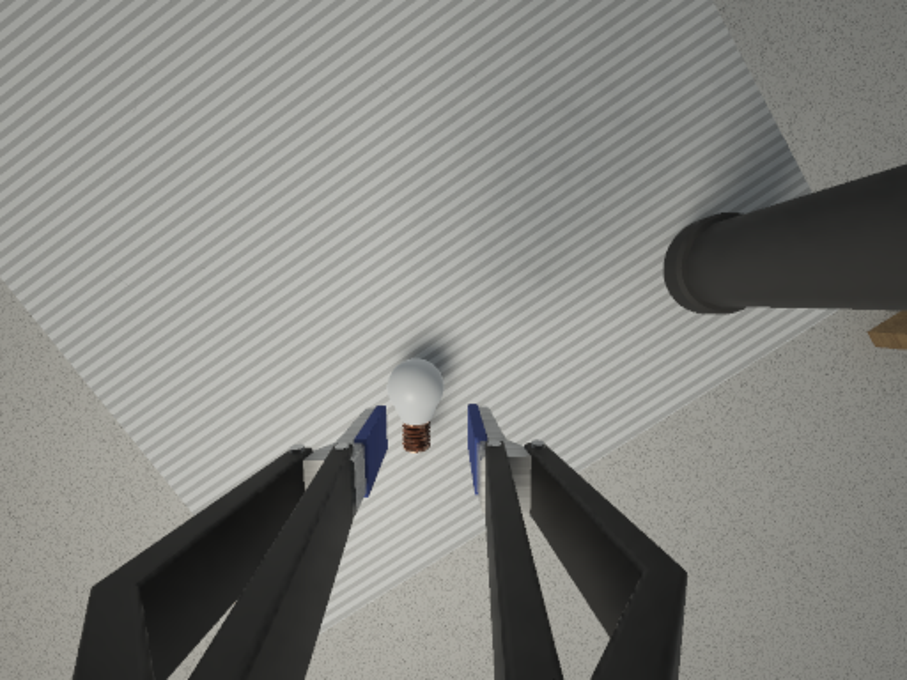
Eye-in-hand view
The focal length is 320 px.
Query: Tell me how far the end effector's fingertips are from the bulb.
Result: 10.3 cm
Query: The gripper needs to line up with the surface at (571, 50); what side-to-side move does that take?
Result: 12.0 cm to the right
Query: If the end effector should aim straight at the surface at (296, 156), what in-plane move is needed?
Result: 12.5 cm to the left, 19.3 cm up
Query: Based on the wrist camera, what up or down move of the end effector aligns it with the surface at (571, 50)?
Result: 28.2 cm up
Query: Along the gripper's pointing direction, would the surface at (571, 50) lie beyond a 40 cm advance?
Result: no
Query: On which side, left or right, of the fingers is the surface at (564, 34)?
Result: right
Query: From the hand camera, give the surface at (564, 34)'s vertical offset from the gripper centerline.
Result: 29.5 cm up
